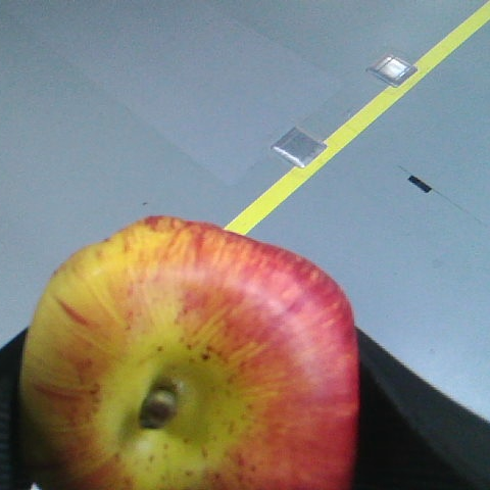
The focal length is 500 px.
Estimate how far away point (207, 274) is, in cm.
9.1
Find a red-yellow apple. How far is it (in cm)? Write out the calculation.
Location: (187, 368)
Endpoints: (23, 353), (357, 353)
Apparent size = 357 - 23 = 334 px
True size ≈ 6.0 cm
Distance from the camera = focal length × true size / apparent size = 500 × 6.0 / 334 = 9.0 cm
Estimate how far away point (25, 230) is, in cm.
132.9
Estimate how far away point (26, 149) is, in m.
1.482
